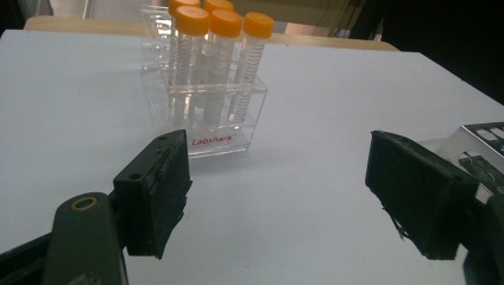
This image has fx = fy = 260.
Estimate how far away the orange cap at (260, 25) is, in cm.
18.3
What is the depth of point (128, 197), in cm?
6.6
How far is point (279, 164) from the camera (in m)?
0.253
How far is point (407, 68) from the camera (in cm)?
53.9
